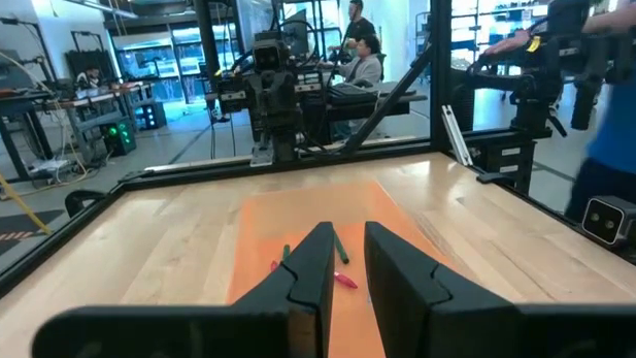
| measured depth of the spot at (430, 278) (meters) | 0.068 |
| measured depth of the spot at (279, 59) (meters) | 0.571 |
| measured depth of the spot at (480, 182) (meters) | 0.590 |
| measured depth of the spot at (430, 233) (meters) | 0.448 |
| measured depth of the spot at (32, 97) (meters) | 3.525 |
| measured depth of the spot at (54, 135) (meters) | 3.994 |
